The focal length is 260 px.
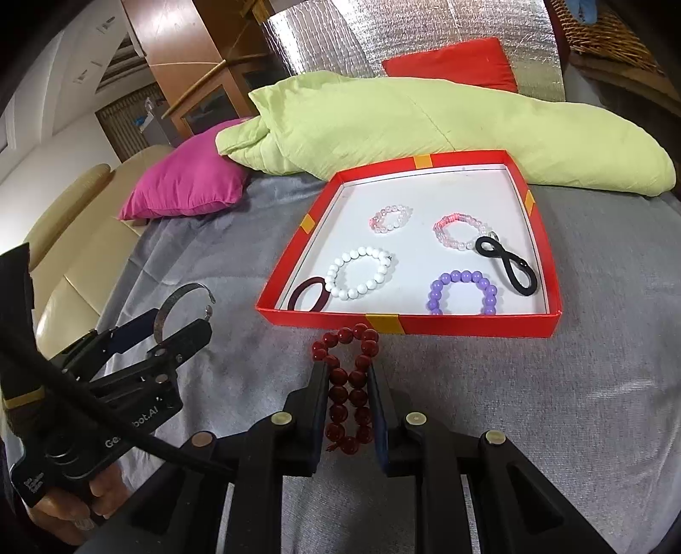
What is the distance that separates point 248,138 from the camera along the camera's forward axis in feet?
1.356

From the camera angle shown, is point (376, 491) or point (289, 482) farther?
point (289, 482)

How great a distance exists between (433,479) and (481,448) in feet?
0.074

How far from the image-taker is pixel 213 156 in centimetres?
47.4

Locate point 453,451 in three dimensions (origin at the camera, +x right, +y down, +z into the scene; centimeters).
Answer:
(3.1, 4.2, 6.0)

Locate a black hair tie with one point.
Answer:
(506, 266)

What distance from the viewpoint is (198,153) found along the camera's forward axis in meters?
0.493

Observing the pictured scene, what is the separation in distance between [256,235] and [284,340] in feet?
0.815

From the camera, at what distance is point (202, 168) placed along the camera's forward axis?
1.564 ft

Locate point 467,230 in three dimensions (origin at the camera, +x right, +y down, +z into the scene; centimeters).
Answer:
(12.2, -7.0, 23.5)

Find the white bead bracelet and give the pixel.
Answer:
(359,272)

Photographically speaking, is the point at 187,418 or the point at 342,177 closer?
the point at 187,418

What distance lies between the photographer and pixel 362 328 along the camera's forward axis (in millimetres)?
143

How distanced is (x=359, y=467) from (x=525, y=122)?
0.425m

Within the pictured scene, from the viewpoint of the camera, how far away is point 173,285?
441 millimetres

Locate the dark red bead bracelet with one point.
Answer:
[351, 383]

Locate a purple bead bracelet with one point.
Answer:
[462, 291]

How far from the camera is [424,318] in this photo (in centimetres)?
17.2

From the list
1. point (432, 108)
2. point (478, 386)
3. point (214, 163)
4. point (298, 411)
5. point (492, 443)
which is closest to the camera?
point (492, 443)

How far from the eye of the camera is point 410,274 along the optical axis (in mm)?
231

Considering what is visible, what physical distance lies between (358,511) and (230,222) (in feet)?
1.907

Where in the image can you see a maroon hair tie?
[307,294]
